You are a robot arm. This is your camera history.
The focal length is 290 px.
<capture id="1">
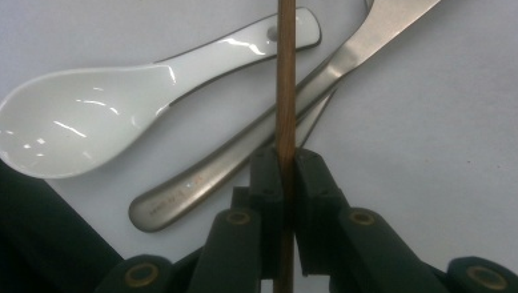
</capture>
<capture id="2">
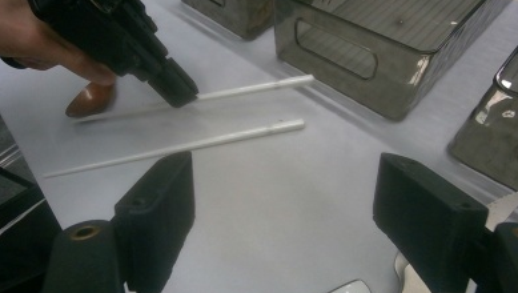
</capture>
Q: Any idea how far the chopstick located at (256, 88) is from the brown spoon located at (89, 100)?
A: Close to 171 mm.
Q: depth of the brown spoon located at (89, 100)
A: Close to 295 mm.
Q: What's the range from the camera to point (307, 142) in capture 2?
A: It's roughly 257 mm from the lens.
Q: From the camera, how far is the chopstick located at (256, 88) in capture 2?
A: Close to 298 mm.
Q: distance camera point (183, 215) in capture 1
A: Estimated at 125 mm.
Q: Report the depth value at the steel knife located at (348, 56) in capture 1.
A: Roughly 110 mm from the viewpoint.
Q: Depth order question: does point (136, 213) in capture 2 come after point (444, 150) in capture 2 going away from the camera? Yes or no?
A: No
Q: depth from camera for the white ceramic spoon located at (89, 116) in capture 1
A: Approximately 119 mm.
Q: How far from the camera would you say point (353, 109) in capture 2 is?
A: Close to 270 mm.
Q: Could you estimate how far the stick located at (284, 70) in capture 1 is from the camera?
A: That's 89 mm.
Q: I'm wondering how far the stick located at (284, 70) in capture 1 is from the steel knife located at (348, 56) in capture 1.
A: That's roughly 35 mm.
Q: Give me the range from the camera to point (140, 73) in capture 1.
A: Depth: 118 mm.
